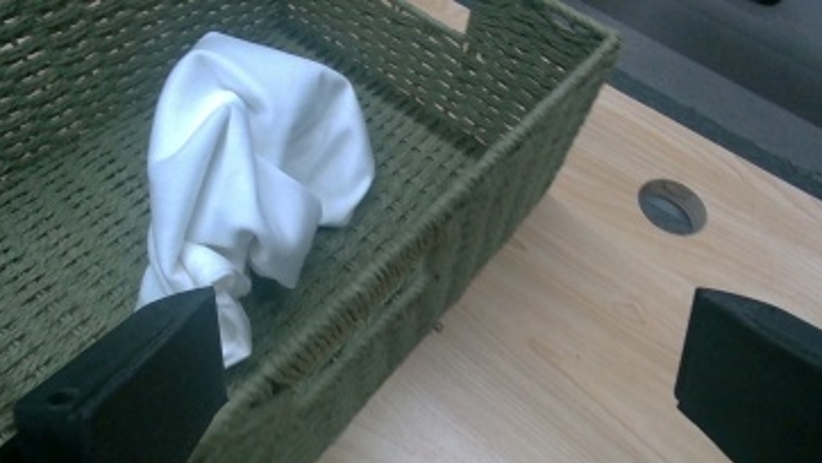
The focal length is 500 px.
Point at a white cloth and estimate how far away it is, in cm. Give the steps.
Location: (235, 94)
Endpoints: (153, 130), (312, 239)
Size in pixels = sqrt((312 - 153)^2 + (239 - 130)^2) = 193 px
Real size: about 8.7 cm
Distance = focal length * real size / size in pixels = 500 * 8.7 / 193 = 22.5 cm
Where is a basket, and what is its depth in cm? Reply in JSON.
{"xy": [46, 69], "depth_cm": 27.8}
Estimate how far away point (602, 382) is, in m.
0.278
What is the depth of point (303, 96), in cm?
26.4
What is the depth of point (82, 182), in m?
0.303
